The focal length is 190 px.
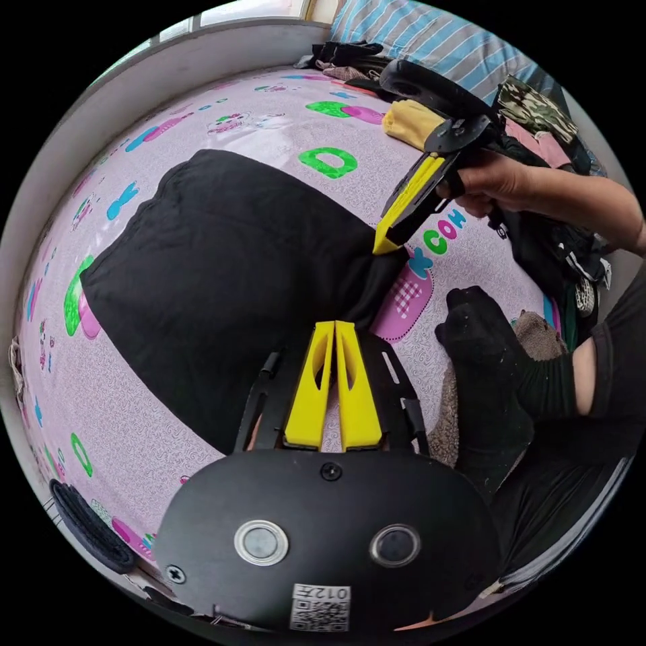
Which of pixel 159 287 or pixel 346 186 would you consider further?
pixel 346 186

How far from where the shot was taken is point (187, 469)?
0.148 meters

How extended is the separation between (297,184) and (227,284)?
0.510 feet

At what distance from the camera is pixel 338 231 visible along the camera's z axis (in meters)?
0.199

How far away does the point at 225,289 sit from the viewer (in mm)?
174

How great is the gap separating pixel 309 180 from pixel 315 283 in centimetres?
17.5

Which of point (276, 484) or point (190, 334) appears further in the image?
point (190, 334)

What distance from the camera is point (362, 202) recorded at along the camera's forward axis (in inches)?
9.13

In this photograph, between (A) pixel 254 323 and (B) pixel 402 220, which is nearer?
(B) pixel 402 220

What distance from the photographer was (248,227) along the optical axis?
0.607 feet

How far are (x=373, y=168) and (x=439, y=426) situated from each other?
398mm

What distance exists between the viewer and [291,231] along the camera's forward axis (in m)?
0.194

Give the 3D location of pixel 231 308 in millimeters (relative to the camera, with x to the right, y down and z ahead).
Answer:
(-94, -20, 176)

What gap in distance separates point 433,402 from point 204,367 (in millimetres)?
254

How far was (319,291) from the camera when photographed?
0.193 metres

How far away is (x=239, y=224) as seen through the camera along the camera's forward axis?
0.183 meters

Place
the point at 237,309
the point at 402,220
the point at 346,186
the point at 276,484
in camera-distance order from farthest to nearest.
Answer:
the point at 346,186, the point at 237,309, the point at 402,220, the point at 276,484

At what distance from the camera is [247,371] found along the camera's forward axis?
17.1 centimetres

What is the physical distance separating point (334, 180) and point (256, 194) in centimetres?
12.1

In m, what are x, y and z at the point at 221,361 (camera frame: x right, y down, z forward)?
(-0.103, 0.031, 0.168)

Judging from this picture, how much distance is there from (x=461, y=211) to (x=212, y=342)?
0.456 m

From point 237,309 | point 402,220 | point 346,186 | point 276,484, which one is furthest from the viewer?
point 346,186

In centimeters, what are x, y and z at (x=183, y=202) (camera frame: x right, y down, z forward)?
(-19.3, -17.2, 17.8)
